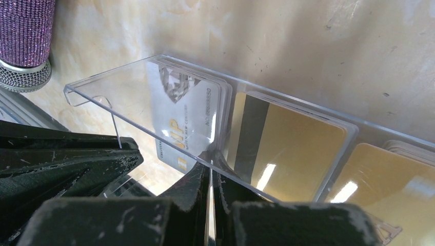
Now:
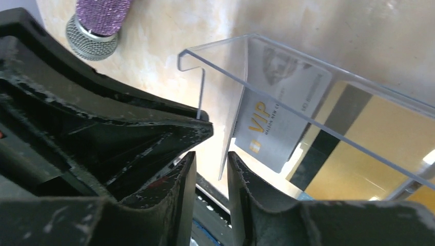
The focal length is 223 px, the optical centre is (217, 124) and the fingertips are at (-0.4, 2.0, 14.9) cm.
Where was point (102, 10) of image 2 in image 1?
[16, 43]
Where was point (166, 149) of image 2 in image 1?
[88, 185]
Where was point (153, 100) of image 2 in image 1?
[61, 138]
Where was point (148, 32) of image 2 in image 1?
[78, 59]
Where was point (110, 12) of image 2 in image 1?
[25, 44]
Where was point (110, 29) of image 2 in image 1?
[33, 60]
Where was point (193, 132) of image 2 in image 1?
[117, 163]
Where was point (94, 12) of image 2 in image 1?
[9, 44]
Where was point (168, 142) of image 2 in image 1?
[88, 179]
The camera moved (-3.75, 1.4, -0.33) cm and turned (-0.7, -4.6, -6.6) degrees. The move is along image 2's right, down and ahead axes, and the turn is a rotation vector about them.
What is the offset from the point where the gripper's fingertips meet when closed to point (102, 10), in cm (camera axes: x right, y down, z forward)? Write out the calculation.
Same point in image 1: (16, 43)
Lens distortion: small
With the camera's turn undone = (16, 43) rotated by (0.7, 4.6, 6.6) degrees = (55, 25)
Shift in x = 55 - 102 = -47 px
Pixels from centre = 55 - 217 = -162 px
Depth = (focal length * move right - pixels from centre * move ahead) / shift = (223 * (-3.75) - (-162) * (-0.33)) / (-47) = (-836.25 - 53.46) / (-47) = -889.71 / (-47) = 18.9 cm
Right of the camera: about -9.9 cm
Down from the camera: about -9.8 cm
Offset = (right, down, depth) - fingertips = (-9.9, -9.8, 18.9) - (-0.4, 2.0, 14.9) = (-9.5, -11.8, 4.0) cm
Would the fingertips close on that exact spot? no
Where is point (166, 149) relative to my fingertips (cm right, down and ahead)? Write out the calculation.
Same point in image 1: (88, 185)
Lens distortion: small
With the camera's turn undone = (88, 185) rotated by (0.7, 4.6, 6.6) degrees = (106, 166)
Shift in x = 106 - 166 = -60 px
Pixels from centre = 106 - 217 = -111 px
Depth = (focal length * move right - pixels from centre * move ahead) / shift = (223 * (-3.75) - (-111) * (-0.33)) / (-60) = (-836.25 - 36.63) / (-60) = -872.88 / (-60) = 14.5 cm
Right of the camera = (x - centre x) * depth / focal length = (166 - 217) * 14.5 / 223 = -3.3 cm
Down from the camera = (y - centre y) * depth / focal length = (149 - 124) * 14.5 / 223 = 1.6 cm
Offset = (right, down, depth) - fingertips = (-3.3, 1.6, 14.5) - (-0.4, 2.0, 14.9) = (-2.9, -0.4, -0.4) cm
Would the fingertips close on that exact spot? maybe
